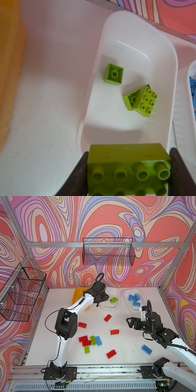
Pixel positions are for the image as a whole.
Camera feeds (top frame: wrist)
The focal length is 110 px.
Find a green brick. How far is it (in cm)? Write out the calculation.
Pixel: (126, 162)
Opposite edges: (87, 169), (170, 169)
Span in pixels = 170 - 87 = 83 px
Physical span ≈ 5.8 cm
Depth = focal length × physical span / span in pixels = 110 × 5.8 / 83 = 7.7 cm
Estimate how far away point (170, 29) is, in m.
0.346
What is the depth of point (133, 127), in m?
0.243
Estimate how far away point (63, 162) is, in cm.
18.9
